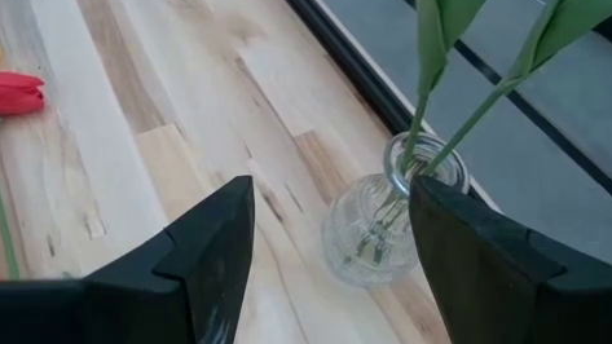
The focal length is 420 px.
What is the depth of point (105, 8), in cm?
45.2
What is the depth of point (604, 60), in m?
2.067
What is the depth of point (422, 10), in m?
0.183
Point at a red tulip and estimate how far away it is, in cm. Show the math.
Pixel: (10, 93)
Endpoints: (12, 73), (12, 114)
Apparent size = 114 - 73 = 41 px
Actual size ≈ 3.4 cm
Depth = focal length · actual size / apparent size = 420 · 3.4 / 41 = 34.8 cm
